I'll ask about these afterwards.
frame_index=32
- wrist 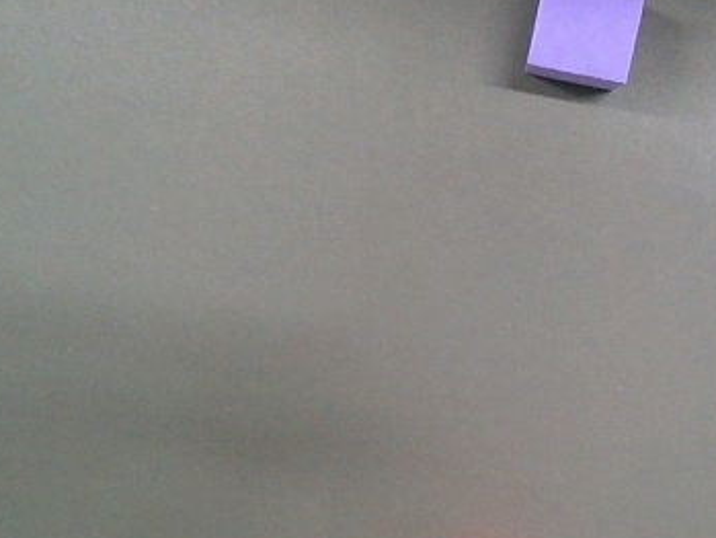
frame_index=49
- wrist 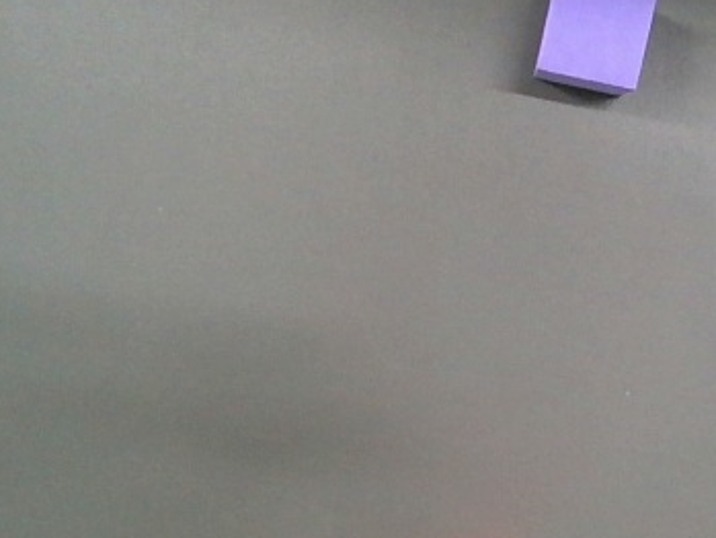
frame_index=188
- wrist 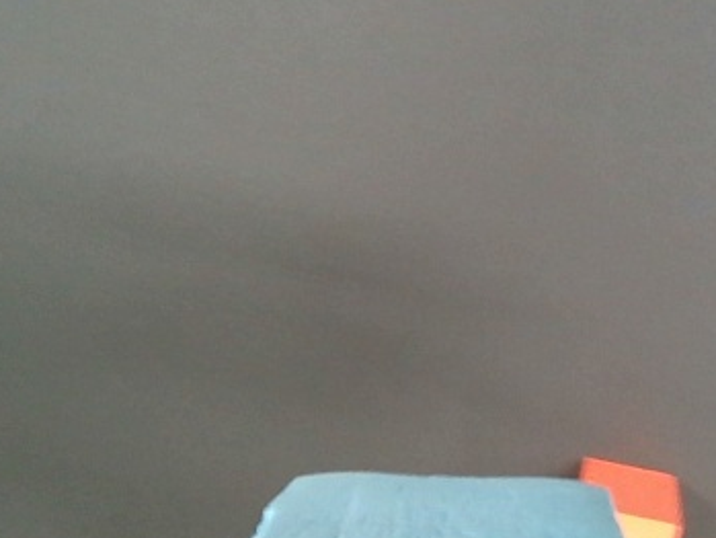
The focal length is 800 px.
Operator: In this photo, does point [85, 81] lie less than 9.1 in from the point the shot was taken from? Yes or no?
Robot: no
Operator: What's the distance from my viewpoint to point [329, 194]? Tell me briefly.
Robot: The range from the camera to point [329, 194] is 20.7 in.
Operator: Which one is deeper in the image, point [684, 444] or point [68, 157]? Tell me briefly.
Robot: Measured from the camera, the farther of point [68, 157] and point [684, 444] is point [68, 157].
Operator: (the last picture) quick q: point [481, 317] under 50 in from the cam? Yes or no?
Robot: yes
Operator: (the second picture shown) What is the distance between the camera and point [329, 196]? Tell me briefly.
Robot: The depth of point [329, 196] is 22.5 in.
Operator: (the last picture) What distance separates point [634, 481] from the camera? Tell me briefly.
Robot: From where the picture was taken, point [634, 481] is about 19.5 in away.
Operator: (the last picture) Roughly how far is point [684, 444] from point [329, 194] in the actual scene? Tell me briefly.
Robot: Point [684, 444] and point [329, 194] sit about 11.3 in from each other.
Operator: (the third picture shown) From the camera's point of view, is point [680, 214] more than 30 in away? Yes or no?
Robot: no
